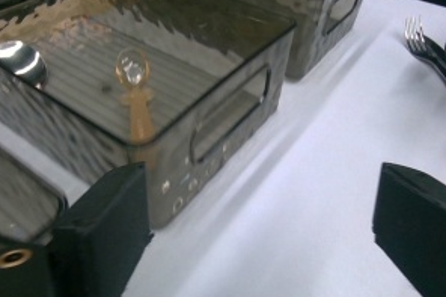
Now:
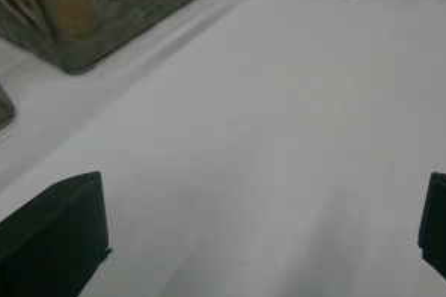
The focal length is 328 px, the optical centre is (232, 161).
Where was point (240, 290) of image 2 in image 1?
out of view
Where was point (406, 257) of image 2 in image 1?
out of view
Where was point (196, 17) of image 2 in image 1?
[262, 148]
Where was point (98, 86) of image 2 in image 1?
[179, 243]
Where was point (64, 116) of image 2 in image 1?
[151, 283]
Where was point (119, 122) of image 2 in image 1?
[204, 292]
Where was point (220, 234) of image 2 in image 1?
out of view
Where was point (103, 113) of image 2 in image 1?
[187, 280]
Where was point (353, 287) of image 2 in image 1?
out of view
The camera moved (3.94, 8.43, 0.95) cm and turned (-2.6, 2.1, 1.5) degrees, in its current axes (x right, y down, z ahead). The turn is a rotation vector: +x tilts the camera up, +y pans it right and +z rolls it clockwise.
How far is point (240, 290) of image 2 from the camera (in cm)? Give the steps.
Match in image 1: out of view, so can't triangulate
Depth ≈ 12.6 cm
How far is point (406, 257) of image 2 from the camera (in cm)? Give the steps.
Match in image 1: out of view, so can't triangulate
Depth ≈ 13.9 cm
